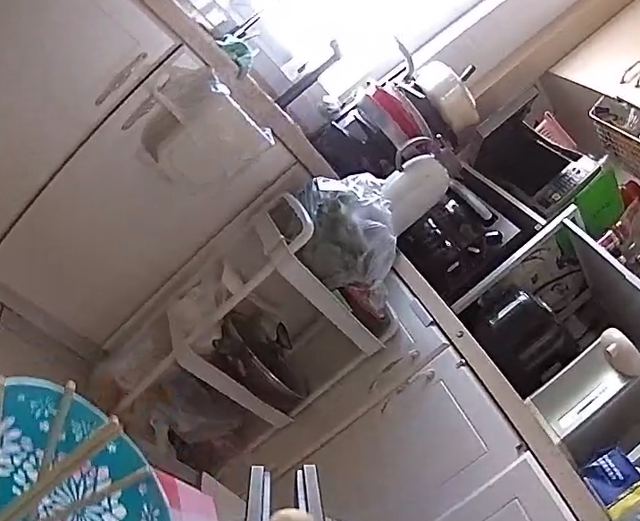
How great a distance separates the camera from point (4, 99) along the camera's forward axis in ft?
3.063

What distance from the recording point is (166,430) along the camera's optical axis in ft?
3.809

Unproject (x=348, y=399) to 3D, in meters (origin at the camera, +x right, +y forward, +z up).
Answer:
(0.067, 1.212, -0.312)

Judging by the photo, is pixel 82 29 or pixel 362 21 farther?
pixel 362 21

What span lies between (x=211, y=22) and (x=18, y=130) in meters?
0.744

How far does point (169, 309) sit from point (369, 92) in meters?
0.862

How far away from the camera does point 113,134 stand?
1.049 meters

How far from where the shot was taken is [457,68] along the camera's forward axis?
180.0 cm

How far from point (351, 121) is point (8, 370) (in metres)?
1.211

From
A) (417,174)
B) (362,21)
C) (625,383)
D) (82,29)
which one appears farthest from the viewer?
(362,21)

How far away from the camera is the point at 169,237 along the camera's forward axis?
3.923 feet

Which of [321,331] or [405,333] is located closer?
[405,333]

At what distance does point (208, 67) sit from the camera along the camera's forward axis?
1.028 meters

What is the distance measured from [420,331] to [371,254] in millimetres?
261

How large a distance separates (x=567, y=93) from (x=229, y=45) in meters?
1.240

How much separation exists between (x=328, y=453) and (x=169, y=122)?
30.27 inches

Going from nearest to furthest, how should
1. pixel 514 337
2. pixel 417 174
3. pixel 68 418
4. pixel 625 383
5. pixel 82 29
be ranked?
pixel 68 418 < pixel 82 29 < pixel 625 383 < pixel 514 337 < pixel 417 174

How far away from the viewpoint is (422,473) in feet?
3.229

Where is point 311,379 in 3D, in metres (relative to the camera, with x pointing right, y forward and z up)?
(-0.018, 1.302, -0.284)

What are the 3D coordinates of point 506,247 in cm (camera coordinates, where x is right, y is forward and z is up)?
(50.3, 143.0, 4.4)

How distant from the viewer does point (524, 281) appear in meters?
1.467

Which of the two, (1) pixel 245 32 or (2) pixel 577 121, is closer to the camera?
(1) pixel 245 32

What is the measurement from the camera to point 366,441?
1.116 meters
